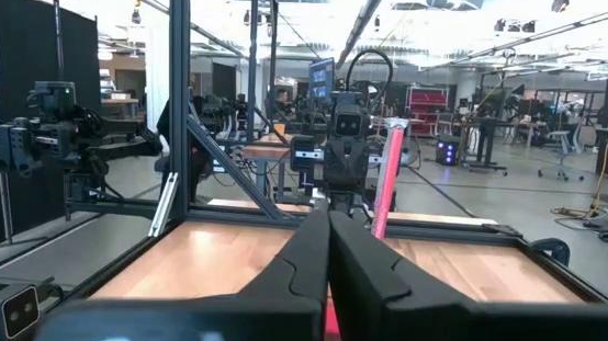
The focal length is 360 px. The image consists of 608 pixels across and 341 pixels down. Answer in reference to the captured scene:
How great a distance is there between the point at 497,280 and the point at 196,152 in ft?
2.094

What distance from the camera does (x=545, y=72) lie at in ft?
15.457

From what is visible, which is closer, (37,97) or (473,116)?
(37,97)

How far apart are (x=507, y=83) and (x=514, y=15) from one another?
3.075 ft

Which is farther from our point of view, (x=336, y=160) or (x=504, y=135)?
(x=504, y=135)

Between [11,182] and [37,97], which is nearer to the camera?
[37,97]

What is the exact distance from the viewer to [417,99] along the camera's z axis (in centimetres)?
499.2

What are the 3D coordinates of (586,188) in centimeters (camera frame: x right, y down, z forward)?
(325.9, 20.4, 418.9)

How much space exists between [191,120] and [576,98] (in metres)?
5.578

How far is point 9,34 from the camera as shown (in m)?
2.256

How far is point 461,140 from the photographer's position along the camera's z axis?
491.3 centimetres

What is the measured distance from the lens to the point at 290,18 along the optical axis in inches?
173.27

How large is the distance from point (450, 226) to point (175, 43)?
70.7cm

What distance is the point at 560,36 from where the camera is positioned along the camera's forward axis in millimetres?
4275

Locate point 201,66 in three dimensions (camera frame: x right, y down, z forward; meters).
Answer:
(-1.398, -1.414, 4.739)

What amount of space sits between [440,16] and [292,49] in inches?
75.06

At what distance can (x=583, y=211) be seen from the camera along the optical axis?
12.055 feet

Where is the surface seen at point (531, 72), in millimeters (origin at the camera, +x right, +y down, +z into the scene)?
(2980, -1282, 4728)

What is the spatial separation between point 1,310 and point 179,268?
244 mm

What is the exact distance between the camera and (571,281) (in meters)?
0.579

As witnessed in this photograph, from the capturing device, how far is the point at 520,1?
414.1 centimetres

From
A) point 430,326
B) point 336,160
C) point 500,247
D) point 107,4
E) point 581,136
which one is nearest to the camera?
point 430,326

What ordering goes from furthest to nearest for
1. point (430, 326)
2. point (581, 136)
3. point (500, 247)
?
1. point (581, 136)
2. point (500, 247)
3. point (430, 326)
